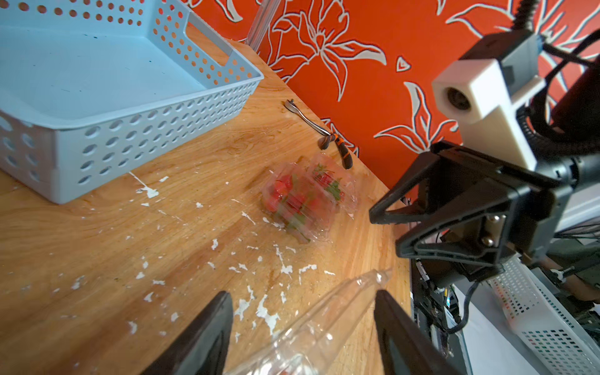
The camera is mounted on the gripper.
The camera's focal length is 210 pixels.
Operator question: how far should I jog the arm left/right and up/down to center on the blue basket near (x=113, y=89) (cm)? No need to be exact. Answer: 22 cm left; 7 cm up
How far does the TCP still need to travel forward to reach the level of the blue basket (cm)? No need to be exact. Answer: 20 cm
